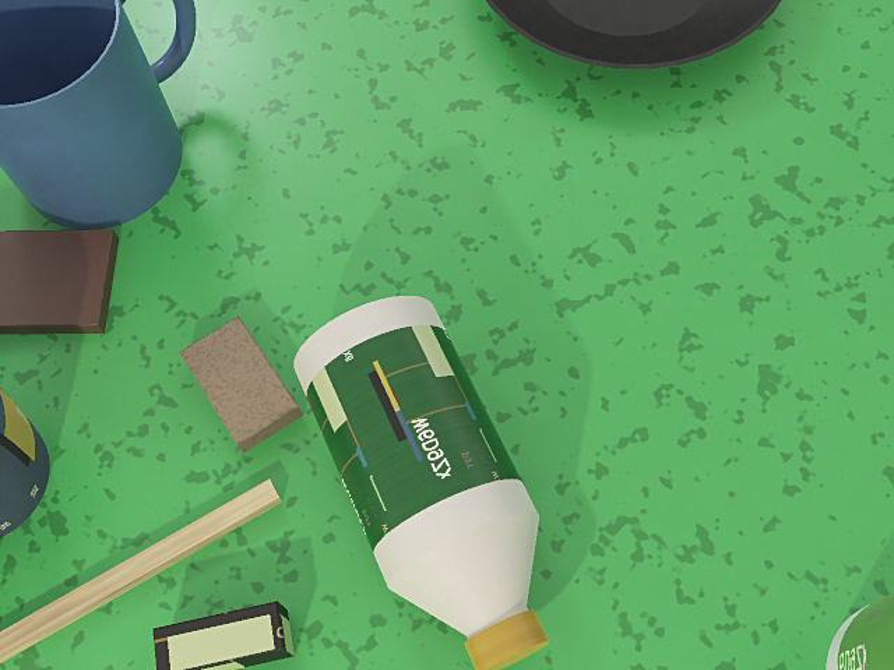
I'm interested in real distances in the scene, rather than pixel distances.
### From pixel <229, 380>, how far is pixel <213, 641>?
4.6 in

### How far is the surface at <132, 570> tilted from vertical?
89 degrees

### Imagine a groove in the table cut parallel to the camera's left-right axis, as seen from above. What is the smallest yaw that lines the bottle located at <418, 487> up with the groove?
65 degrees

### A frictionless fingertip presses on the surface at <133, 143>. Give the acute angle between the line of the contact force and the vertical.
90 degrees

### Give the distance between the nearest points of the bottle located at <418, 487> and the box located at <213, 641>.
1.7 in

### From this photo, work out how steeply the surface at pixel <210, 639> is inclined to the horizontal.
0 degrees

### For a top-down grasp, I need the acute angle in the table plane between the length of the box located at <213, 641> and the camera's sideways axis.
12 degrees

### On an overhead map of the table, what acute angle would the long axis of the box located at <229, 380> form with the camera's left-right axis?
56 degrees

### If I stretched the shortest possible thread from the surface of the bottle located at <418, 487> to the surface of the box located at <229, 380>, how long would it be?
0.4 in

